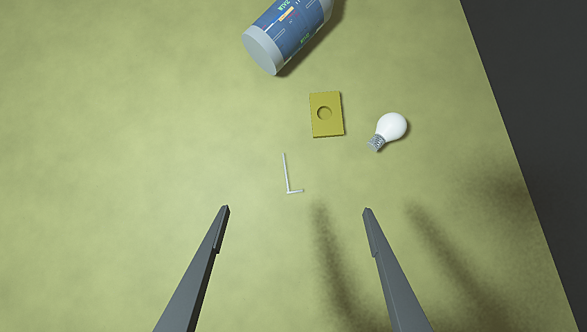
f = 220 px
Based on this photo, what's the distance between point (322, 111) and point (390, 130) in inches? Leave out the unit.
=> 3.6
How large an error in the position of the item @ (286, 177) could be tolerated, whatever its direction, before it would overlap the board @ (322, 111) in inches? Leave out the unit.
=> 1.7
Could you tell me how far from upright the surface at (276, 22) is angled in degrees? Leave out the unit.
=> 81
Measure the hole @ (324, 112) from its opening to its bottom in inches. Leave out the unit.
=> 0.3
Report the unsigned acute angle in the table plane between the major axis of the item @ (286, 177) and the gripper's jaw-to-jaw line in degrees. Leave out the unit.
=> 80
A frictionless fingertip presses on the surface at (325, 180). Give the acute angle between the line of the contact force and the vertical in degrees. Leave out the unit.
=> 0
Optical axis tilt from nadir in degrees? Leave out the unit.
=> 9
